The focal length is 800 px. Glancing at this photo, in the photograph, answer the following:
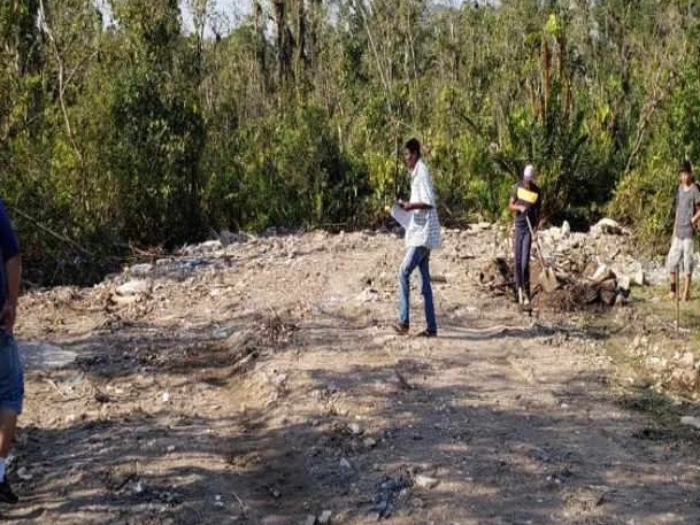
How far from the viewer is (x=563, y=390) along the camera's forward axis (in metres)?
6.76

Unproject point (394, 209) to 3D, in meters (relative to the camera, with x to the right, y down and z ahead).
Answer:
(0.42, -0.50, 7.46)

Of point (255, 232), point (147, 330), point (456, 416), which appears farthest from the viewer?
point (255, 232)

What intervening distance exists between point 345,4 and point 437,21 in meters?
2.83

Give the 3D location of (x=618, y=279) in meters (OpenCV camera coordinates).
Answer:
(3.55, 0.23, 10.50)

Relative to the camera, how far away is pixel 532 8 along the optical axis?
20.7m

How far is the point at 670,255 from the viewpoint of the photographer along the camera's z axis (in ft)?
32.6

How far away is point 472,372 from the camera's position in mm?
7050

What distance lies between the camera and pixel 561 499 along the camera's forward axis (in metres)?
4.58

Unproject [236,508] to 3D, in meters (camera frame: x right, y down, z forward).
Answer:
(-0.64, 1.38, 4.57)

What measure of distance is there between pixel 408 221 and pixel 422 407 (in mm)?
2052

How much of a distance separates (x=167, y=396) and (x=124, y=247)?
25.4ft

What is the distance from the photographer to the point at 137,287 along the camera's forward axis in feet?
36.2

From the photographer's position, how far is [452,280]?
36.8 feet

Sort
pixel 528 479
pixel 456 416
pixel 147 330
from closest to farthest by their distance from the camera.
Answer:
pixel 528 479, pixel 456 416, pixel 147 330

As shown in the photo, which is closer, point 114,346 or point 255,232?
point 114,346

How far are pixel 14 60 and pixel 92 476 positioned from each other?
10168 mm

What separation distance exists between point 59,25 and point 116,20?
3.51ft

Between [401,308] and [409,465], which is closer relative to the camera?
[409,465]

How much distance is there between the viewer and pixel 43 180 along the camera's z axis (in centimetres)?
1243

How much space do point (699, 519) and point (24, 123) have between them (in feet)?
36.7

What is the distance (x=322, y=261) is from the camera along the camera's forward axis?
1274 centimetres
